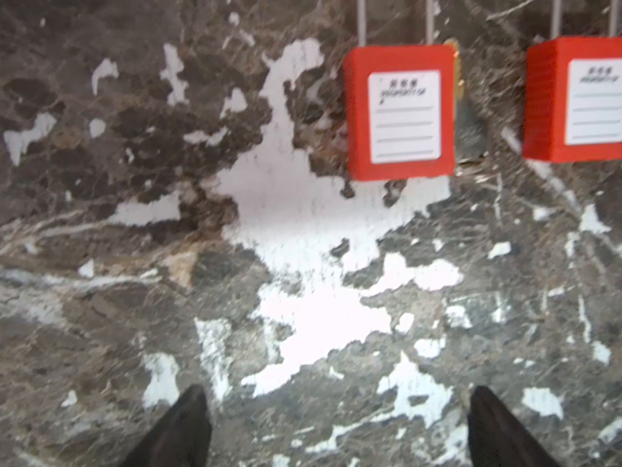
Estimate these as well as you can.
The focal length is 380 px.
Question: Swinging the camera to the right, is the marble lost from view later or earlier than the middle of the current shot? Format: JSON
Answer: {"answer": "earlier"}

Question: If a plan requires the marble to be left of the gripper in the camera view, is that requirement met? Format: JSON
Answer: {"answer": "yes"}

